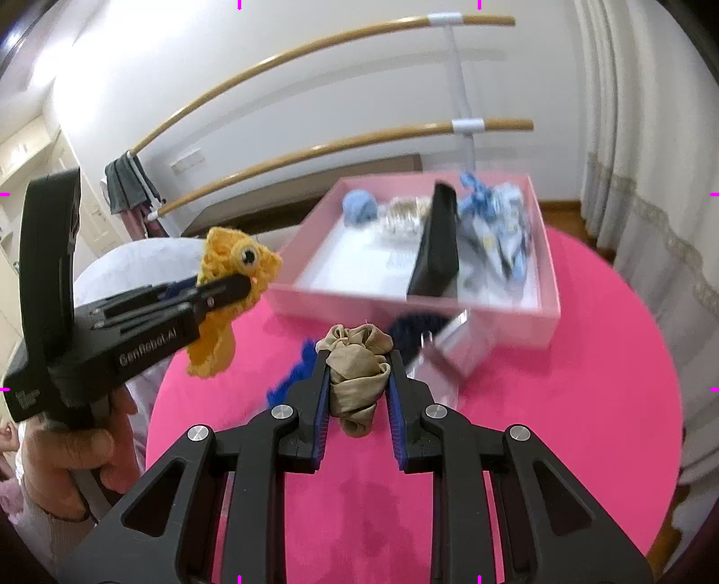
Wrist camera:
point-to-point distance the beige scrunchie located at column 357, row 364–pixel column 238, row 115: 1.378 m
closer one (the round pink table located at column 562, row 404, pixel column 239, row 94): the round pink table located at column 562, row 404
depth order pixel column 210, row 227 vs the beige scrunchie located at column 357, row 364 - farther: pixel column 210, row 227
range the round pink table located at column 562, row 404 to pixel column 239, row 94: 1.434 m
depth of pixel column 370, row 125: 1.029 m
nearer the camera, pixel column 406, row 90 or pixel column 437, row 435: pixel column 437, row 435
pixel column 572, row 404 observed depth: 0.129 m
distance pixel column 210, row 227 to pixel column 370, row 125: 0.897 m
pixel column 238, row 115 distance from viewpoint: 1.031 m
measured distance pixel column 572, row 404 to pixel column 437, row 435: 0.137 m
